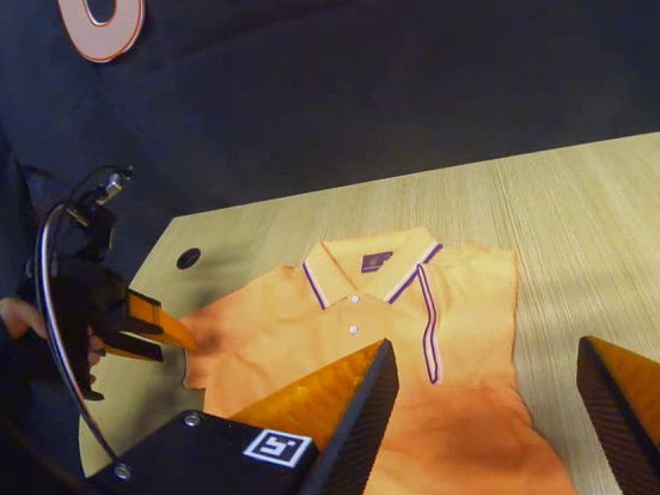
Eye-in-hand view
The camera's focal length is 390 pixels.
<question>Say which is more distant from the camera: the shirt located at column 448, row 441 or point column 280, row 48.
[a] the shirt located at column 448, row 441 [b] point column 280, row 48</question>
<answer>[b]</answer>
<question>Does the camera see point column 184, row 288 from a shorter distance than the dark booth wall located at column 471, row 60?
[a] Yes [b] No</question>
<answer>[b]</answer>
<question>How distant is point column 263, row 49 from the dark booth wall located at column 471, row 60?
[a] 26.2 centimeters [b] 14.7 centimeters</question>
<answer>[a]</answer>
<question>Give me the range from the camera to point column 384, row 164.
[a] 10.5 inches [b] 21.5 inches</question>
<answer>[b]</answer>
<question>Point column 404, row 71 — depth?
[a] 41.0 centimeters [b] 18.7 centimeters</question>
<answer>[a]</answer>
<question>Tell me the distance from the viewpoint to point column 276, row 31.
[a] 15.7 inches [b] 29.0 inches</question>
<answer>[a]</answer>
